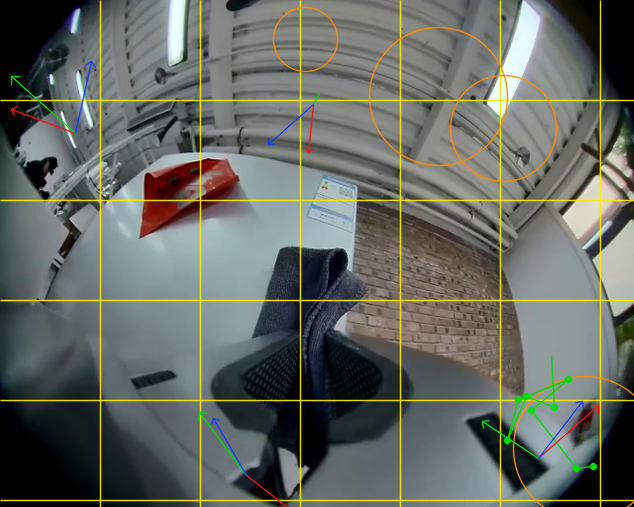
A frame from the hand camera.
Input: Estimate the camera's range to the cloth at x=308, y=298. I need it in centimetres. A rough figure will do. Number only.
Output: 11
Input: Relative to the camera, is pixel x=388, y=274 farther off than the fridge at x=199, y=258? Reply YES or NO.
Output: YES
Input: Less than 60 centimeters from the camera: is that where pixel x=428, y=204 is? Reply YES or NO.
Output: NO
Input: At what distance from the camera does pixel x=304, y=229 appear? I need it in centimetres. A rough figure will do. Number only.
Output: 18
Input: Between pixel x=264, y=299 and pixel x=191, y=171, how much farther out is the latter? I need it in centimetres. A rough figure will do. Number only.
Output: 6
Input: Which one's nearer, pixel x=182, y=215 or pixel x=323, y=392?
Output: pixel x=323, y=392
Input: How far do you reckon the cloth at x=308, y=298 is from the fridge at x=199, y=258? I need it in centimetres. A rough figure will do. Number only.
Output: 12
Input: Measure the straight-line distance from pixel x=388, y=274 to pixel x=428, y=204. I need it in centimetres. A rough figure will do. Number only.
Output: 92
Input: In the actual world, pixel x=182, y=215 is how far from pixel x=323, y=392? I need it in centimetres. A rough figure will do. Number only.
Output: 24
